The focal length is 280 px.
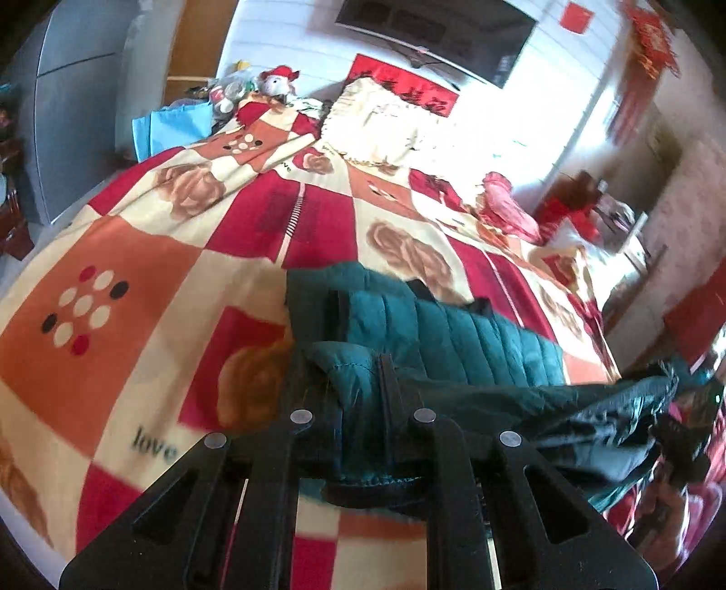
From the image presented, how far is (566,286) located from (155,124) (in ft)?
5.105

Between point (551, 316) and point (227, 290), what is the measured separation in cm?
74.0

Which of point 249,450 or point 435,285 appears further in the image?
point 435,285

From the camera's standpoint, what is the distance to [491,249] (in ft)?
2.469

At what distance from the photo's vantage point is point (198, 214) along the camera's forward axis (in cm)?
42.8

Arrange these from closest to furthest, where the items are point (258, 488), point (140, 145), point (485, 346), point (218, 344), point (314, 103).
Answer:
point (258, 488), point (218, 344), point (485, 346), point (140, 145), point (314, 103)

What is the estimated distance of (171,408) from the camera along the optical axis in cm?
22.0

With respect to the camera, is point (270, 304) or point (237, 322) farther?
point (270, 304)

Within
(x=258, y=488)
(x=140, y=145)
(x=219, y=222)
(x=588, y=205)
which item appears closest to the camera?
(x=258, y=488)

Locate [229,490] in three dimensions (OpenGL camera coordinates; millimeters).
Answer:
(-35, -53, -56)

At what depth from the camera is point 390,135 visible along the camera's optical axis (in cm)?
94.6

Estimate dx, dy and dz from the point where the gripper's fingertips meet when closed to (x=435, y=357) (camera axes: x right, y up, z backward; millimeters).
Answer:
(87, -34, -173)

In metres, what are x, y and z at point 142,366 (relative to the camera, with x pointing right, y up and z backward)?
(-0.241, -0.078, -0.235)

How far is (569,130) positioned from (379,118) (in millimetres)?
992

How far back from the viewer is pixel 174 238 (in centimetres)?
37.0

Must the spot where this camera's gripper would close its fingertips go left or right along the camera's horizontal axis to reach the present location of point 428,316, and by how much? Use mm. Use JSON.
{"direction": "right", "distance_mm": 85}

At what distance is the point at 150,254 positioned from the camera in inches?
13.15

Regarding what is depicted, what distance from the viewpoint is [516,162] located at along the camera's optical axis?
1099 millimetres

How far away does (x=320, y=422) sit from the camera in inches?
3.27

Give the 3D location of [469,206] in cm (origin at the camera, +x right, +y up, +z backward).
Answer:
(44.6, 36.4, -102.2)

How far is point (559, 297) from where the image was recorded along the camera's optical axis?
0.724 meters

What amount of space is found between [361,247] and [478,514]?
50.3cm

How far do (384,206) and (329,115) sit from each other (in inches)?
19.38

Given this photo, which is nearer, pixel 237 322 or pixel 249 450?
pixel 249 450

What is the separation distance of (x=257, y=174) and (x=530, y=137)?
1237 millimetres

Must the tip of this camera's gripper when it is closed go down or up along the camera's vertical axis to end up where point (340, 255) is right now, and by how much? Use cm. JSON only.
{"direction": "up", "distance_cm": 10.6}

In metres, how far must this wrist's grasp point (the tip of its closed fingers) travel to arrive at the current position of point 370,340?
0.152
